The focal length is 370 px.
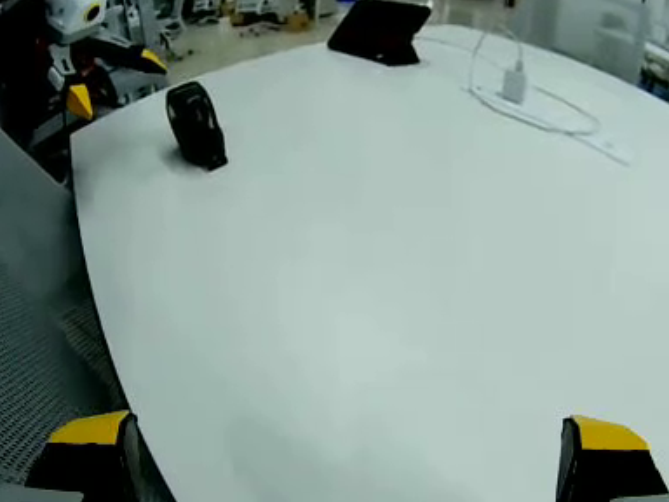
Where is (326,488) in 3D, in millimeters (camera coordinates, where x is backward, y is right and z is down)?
(-161, -5, 122)

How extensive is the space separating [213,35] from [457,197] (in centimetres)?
432.8

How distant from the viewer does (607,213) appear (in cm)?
28.8

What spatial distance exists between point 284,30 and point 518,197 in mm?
3892

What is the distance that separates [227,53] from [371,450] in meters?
3.460

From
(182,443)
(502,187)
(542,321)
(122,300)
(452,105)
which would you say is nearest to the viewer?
(182,443)

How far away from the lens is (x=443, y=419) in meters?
0.183

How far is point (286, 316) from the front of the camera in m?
0.240

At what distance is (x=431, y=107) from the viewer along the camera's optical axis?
0.448 m

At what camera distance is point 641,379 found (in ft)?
0.572

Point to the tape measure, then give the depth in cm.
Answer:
(195, 126), 38.0 cm

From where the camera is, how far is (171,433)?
183mm

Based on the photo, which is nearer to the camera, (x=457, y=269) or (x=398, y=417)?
(x=398, y=417)

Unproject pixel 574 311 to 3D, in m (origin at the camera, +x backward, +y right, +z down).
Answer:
(-0.221, 0.170, 0.045)

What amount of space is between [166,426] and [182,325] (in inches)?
2.93

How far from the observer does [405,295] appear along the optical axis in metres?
0.245

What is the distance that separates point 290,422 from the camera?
189 mm

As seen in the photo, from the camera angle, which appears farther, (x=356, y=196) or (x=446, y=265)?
(x=356, y=196)
